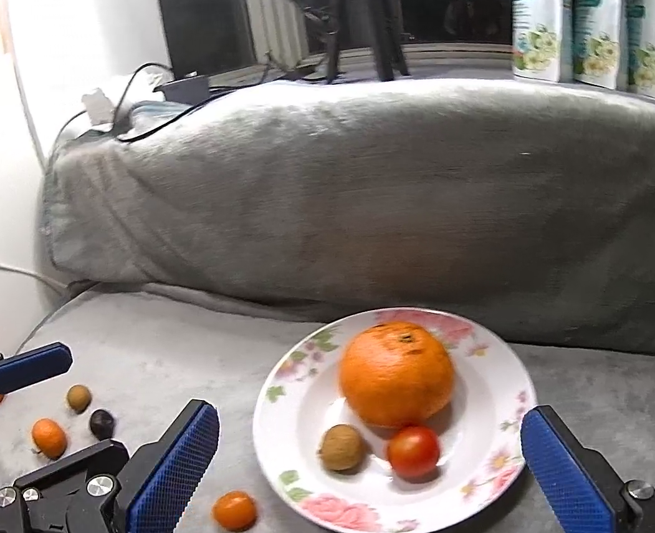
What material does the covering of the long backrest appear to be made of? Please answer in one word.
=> Fabric
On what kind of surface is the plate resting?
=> A grey fabric-covered surface
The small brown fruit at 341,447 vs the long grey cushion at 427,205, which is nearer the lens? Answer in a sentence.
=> It's the small brown fruit.
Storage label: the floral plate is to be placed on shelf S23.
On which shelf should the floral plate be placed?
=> Shelf S23
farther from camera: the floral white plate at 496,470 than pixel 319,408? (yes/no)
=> no
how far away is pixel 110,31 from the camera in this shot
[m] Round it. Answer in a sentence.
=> It's 0.48 m away.
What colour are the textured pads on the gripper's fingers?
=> Blue
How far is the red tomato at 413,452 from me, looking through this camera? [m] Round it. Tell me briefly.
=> About 0.19 m.
